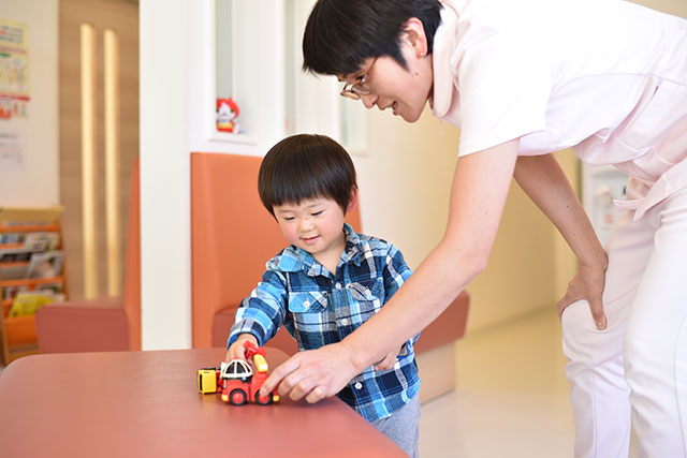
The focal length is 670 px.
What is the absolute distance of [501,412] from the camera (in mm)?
2748

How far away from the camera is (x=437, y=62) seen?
43.3 inches

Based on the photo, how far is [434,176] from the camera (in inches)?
163

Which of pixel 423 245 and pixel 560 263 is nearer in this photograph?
pixel 423 245

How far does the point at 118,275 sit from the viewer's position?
17.9 feet

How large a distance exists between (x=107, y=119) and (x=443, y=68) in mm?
4793

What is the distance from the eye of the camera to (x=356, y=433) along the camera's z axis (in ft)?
2.32

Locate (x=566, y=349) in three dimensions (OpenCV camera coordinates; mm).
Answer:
(483, 261, 1464)

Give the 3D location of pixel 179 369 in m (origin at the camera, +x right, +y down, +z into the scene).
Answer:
(-0.25, 0.21, 1.01)

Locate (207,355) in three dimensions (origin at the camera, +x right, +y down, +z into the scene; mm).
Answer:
(-228, 213, 1132)

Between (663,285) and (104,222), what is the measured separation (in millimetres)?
4946

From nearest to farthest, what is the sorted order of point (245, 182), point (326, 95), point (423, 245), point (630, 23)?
point (630, 23) → point (245, 182) → point (326, 95) → point (423, 245)

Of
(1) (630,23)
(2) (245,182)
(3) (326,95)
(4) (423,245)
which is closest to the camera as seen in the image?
(1) (630,23)

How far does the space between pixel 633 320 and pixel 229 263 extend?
1640mm

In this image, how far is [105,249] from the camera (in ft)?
17.6

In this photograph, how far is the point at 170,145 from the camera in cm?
254

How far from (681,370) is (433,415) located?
5.94ft

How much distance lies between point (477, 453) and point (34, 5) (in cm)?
413

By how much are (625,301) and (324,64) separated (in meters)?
0.76

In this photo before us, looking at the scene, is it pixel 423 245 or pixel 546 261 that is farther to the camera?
pixel 546 261

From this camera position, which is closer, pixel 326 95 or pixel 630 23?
pixel 630 23

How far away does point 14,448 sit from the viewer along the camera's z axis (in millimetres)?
665

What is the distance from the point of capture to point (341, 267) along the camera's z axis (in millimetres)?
1287
